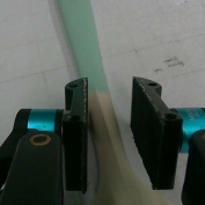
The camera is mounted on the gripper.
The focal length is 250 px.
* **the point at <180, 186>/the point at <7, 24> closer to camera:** The point at <180, 186>
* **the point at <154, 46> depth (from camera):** 5.1 in
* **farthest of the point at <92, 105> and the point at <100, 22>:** The point at <100, 22>
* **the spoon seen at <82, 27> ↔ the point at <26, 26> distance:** 1.2 in
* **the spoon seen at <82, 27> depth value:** 5.2 in
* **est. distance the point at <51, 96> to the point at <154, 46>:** 2.3 in
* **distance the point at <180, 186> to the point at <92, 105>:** 1.8 in
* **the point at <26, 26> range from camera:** 5.2 in
